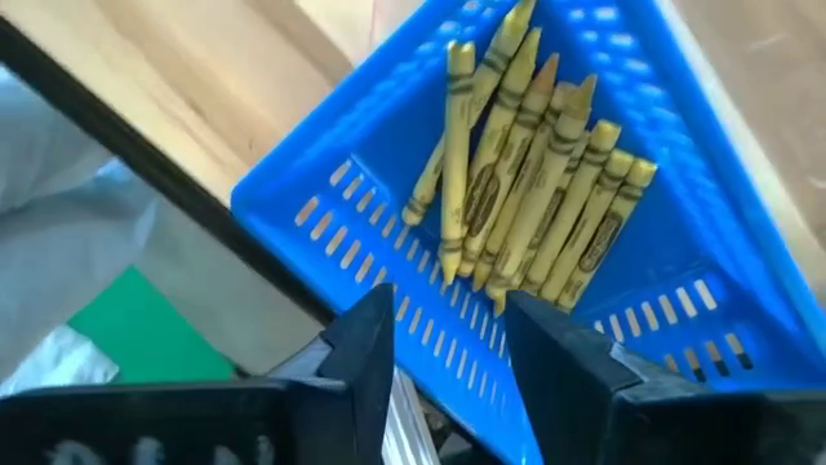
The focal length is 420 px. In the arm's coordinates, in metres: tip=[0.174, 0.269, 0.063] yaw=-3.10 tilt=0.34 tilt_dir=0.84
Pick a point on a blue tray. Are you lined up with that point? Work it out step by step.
Blue tray: pixel (723, 182)
Going straight down, the gripper lands at: (486, 194)
Gap right in the picture ≈ 0.055 m
Gap up in the picture ≈ 0.033 m
Picture right, in the arm's axes = (cos(yaw), sin(yaw)) = (cos(-3.10), sin(-3.10)) = (-0.999, -0.042)
Picture up, in the arm's axes = (-sin(yaw), cos(yaw)) = (0.042, -0.999)
Move = gap right × picture right + gap up × picture up = 0.055 × (-0.999, -0.042) + 0.033 × (0.042, -0.999) = (-0.054, -0.035) m
Goal = tip + move = (0.174, 0.269) + (-0.054, -0.035) = (0.120, 0.234) m
Distance to move = √((-0.054)² + (-0.035)²) = 0.064 m
Lined up (within 0.02 m)? 0.064 ≥ 0.02, so no
